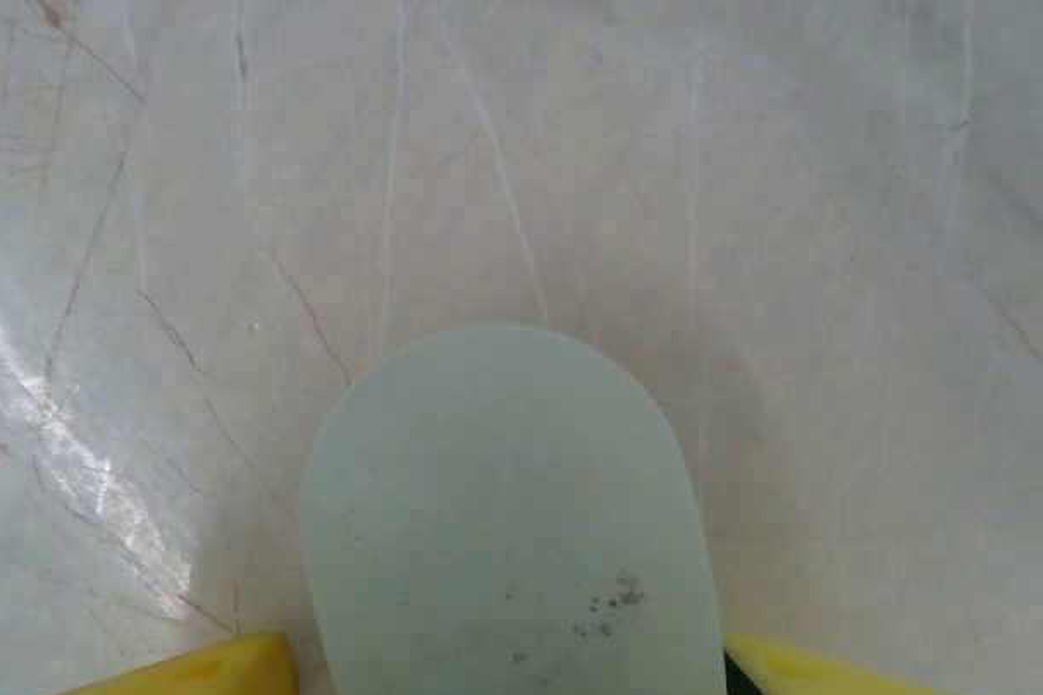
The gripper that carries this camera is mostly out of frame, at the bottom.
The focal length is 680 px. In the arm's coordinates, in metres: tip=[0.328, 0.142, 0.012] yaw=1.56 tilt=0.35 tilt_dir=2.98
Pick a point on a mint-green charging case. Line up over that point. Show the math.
Mint-green charging case: pixel (510, 570)
Going straight down, the gripper lands at: (495, 670)
Offset right in the picture ≈ 0.001 m
Offset up in the picture ≈ 0.021 m
Picture right, in the arm's axes = (cos(yaw), sin(yaw)) = (cos(1.56), sin(1.56)) = (0.011, 1.000)
Picture up, in the arm's axes = (-sin(yaw), cos(yaw)) = (-1.000, 0.011)
Move = offset right * picture right + offset up * picture up = 0.001 * (0.011, 1.000) + 0.021 * (-1.000, 0.011) = (-0.021, 0.001) m
Target = tip + move = (0.328, 0.142) + (-0.021, 0.001) = (0.307, 0.143) m
Length of the move = sqrt((-0.021)^2 + 0.001^2) = 0.021 m
Already lined up (within 0.02 m)? 0.021 >= 0.02, so no
